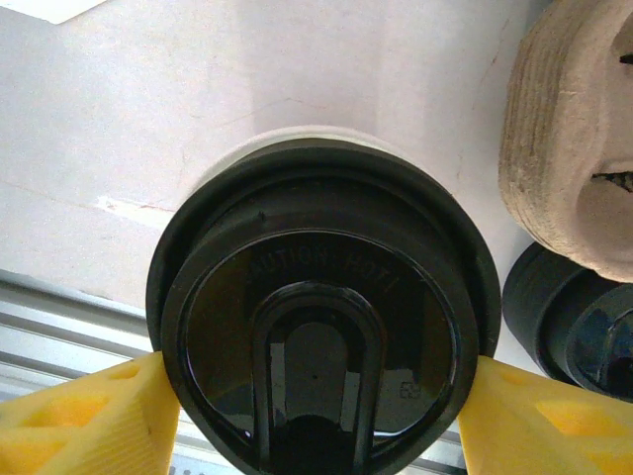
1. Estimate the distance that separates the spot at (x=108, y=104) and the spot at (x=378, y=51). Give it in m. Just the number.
0.138
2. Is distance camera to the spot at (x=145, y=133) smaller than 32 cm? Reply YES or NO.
YES
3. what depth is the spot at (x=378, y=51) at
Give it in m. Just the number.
0.187
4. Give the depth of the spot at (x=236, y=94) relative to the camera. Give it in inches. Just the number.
7.7
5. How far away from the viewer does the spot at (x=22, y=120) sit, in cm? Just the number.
20.0
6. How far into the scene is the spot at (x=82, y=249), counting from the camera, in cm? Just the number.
22.4
